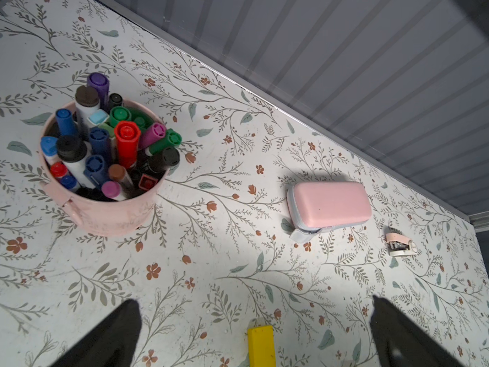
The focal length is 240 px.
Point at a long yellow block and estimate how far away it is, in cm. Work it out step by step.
Position in the image: (260, 335)
Opposite edges: (249, 358), (275, 356)
Apparent size = √((275 - 249)² + (358 - 356)²) = 26 px
Physical size ≈ 3.1 cm
Distance from the camera = focal length × physical size / apparent size = 240 × 3.1 / 26 = 28.6 cm
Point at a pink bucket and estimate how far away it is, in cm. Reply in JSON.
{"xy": [103, 218], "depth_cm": 20.3}
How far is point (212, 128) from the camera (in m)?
0.38
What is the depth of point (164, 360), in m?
0.25
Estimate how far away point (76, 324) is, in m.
0.23
